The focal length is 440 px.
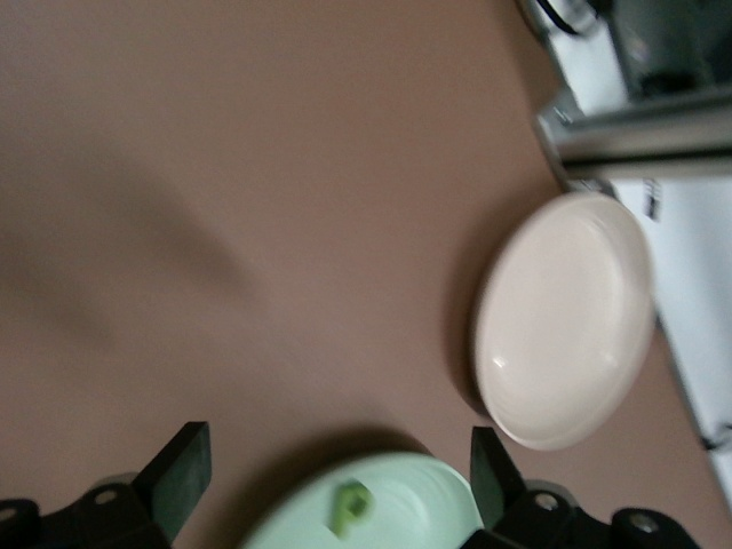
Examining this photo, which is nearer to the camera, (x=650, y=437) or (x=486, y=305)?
(x=486, y=305)

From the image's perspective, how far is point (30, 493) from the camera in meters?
0.21

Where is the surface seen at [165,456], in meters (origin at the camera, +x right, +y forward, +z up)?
(-0.058, 0.124, -0.050)

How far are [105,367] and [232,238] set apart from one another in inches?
3.49

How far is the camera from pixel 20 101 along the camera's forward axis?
180 mm

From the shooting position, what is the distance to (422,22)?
274mm

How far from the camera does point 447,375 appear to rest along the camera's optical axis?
33.8 centimetres

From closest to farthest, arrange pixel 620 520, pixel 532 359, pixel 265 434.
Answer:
pixel 620 520
pixel 265 434
pixel 532 359

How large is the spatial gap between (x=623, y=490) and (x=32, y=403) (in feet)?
1.82

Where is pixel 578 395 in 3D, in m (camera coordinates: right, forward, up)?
(0.189, 0.400, -0.105)

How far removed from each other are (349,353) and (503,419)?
0.477 feet

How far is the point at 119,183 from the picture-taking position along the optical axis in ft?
0.67

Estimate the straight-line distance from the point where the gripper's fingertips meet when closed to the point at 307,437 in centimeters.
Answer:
12.9

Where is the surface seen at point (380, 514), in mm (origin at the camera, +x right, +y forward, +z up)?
(8, 323, -172)

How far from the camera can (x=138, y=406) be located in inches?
8.95

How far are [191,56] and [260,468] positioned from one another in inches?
9.08

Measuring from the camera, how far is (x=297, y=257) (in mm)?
259

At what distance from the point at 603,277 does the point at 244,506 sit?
35.1cm

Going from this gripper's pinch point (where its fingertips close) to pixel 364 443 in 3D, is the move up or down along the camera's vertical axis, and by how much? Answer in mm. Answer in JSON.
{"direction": "down", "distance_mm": 52}

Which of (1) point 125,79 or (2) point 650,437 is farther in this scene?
(2) point 650,437

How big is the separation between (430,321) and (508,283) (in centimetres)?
7.8

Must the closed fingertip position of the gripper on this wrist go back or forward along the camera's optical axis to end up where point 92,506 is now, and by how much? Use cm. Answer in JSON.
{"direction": "back", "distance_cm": 6.4}

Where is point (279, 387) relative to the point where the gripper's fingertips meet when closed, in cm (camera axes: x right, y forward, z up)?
(-4.4, 10.3, -0.3)

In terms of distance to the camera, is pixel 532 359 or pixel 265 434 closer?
pixel 265 434

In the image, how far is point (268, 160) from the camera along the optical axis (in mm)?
238

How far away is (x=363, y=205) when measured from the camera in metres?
0.28

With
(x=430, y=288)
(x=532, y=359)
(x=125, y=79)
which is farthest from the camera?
(x=532, y=359)
